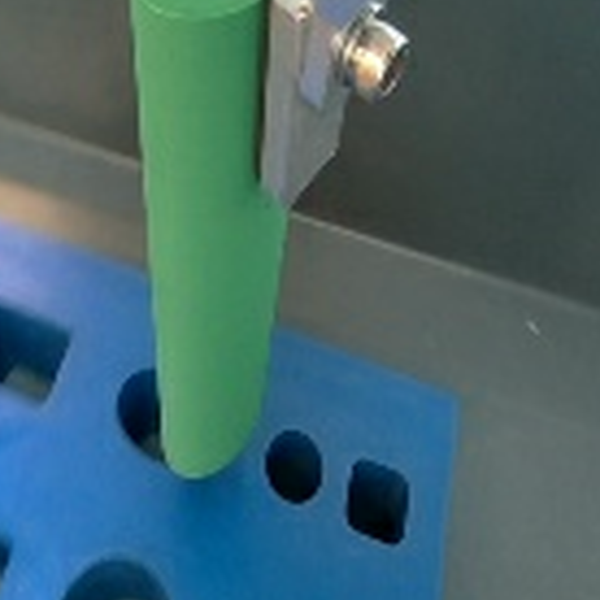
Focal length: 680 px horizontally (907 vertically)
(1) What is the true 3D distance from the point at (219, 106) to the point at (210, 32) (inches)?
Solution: 0.5 inches
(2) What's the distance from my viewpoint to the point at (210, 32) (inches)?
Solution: 4.2 inches
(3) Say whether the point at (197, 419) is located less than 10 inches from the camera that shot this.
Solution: yes
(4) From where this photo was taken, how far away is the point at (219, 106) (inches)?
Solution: 4.7 inches
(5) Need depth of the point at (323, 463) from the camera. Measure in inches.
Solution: 11.0 inches
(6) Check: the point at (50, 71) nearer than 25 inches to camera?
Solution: yes
